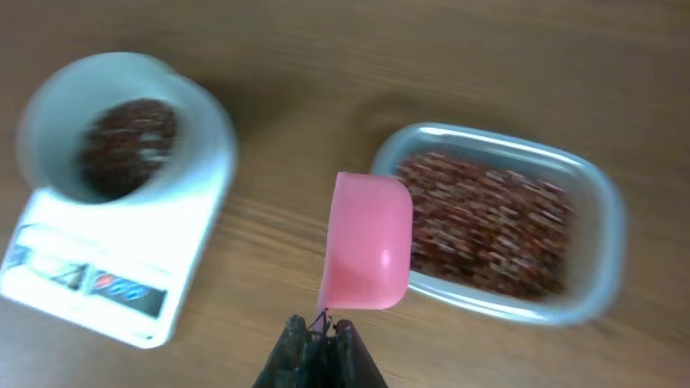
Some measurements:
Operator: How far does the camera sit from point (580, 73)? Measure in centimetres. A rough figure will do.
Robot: 37cm.
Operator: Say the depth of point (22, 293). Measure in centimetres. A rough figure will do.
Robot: 31cm.
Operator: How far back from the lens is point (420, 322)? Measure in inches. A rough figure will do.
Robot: 12in.
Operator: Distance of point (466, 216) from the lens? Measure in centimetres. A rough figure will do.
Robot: 29cm.
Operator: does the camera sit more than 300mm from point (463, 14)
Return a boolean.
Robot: True
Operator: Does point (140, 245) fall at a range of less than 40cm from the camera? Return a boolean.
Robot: True
